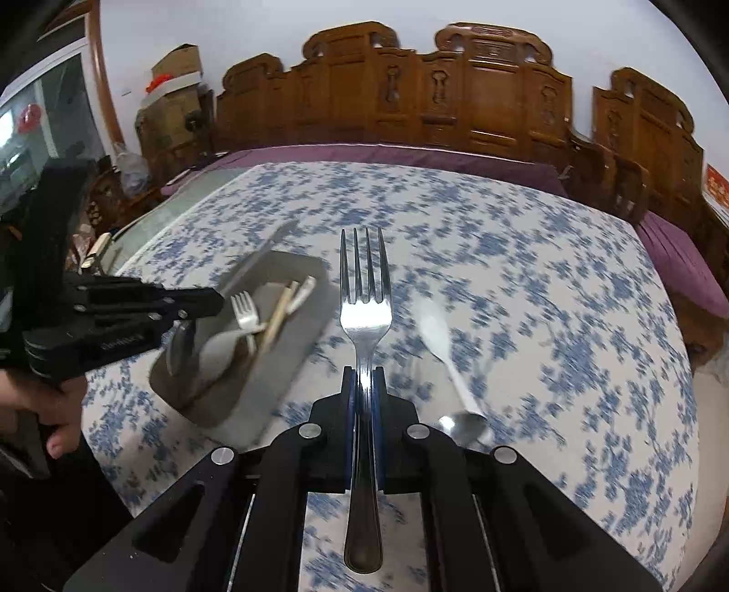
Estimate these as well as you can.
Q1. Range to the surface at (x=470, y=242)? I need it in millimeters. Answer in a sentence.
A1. It's roughly 382mm from the lens.

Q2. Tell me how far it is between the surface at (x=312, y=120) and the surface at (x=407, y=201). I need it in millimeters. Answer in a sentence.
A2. That's roughly 1153mm.

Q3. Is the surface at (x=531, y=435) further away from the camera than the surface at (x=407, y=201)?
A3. nope

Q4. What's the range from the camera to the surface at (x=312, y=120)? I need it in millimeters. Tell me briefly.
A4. Around 1240mm.

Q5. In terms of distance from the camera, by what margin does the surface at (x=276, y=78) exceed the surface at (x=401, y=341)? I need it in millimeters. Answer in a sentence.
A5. The surface at (x=276, y=78) is 881mm farther back.

